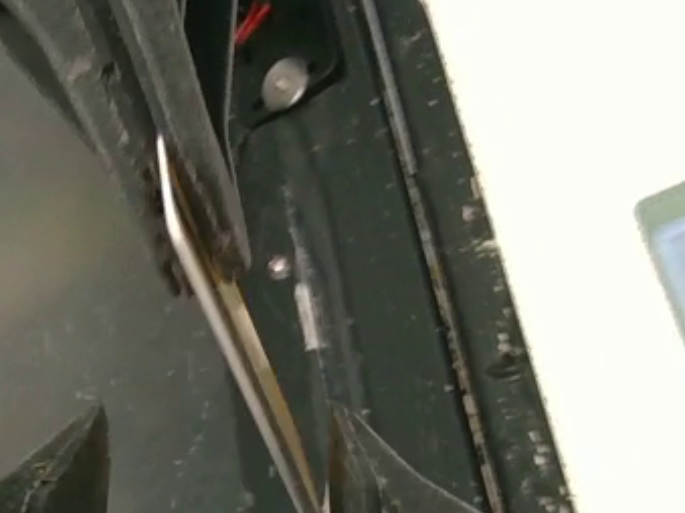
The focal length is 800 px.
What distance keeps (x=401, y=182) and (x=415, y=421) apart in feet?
0.368

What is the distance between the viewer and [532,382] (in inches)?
12.70

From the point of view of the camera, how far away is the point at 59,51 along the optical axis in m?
0.112

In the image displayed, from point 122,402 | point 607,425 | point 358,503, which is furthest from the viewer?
point 122,402

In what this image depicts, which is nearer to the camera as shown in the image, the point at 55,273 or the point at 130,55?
the point at 130,55

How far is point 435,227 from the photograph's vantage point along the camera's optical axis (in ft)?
1.203

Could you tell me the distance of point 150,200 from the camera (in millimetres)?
119

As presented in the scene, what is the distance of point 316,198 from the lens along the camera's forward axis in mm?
409

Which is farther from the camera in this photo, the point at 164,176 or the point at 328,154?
the point at 328,154

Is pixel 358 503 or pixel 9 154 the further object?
pixel 9 154

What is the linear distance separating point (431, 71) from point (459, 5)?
3.2 centimetres

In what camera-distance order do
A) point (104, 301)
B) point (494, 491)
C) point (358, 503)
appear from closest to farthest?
point (358, 503)
point (494, 491)
point (104, 301)

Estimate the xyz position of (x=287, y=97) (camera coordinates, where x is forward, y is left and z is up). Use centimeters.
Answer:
(42.9, 3.0, 8.4)

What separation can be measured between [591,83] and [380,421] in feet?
0.541

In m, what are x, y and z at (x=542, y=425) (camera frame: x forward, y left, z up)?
(0.316, -0.078, -0.066)

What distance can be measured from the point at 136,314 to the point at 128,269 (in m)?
0.032

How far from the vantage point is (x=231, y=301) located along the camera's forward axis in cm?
13.0

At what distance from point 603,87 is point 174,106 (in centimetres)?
25.3

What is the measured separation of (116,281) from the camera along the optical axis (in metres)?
0.495

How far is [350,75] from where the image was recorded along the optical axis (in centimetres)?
41.7

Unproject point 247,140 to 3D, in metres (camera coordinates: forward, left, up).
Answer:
(0.447, 0.054, 0.064)

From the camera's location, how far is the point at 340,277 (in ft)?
1.274
